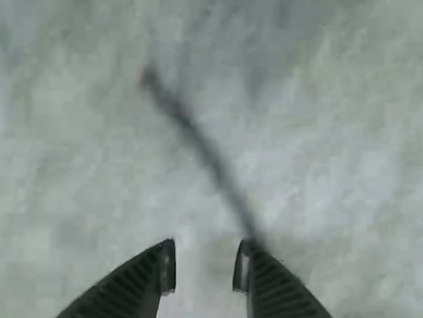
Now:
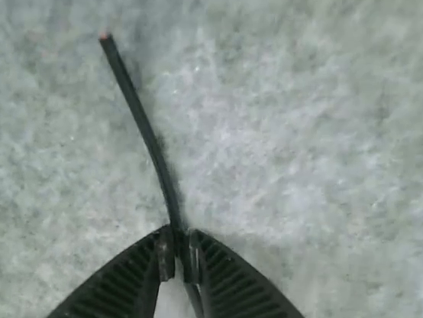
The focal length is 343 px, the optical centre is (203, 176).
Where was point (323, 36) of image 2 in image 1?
[326, 56]
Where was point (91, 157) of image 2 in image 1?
[147, 165]
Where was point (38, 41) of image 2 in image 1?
[105, 79]
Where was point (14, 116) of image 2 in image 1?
[86, 138]
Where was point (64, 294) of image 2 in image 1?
hidden
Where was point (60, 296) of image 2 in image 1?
hidden
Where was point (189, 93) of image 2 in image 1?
[223, 109]
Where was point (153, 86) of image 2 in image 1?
[195, 106]
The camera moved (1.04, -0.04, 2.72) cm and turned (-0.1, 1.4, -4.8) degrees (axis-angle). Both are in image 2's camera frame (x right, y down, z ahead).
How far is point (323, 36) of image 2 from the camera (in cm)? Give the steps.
Same point in image 1: (326, 56)
Lens distortion: small
Corrected for the turn = (326, 56) rotated by (0.1, -1.4, 4.8) degrees = (326, 67)
Disparity in y = 67 − 36 = 31 px
Pixels from centre = 67 − 176 = -109 px
Depth = (focal length × move down − pixels from centre × move ahead) ÷ disparity = (343 × (-0.04) − (-109) × 2.72) ÷ 31 = (-13.72 − (-296.48)) ÷ 31 = 282.76 ÷ 31 = 9.1 cm
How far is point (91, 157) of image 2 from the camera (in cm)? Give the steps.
Same point in image 1: (147, 165)
Lens distortion: small
Corrected for the turn = (147, 165) rotated by (0.1, -1.4, 4.8) degrees = (140, 159)
Disparity in x = 140 − 91 = 49 px
Pixels from centre = 140 − 203 = -63 px
Depth = (focal length × move right − pixels from centre × move ahead) ÷ disparity = (343 × 1.04 − (-63) × 2.72) ÷ 49 = (356.72 − (-171.36)) ÷ 49 = 528.08 ÷ 49 = 10.8 cm
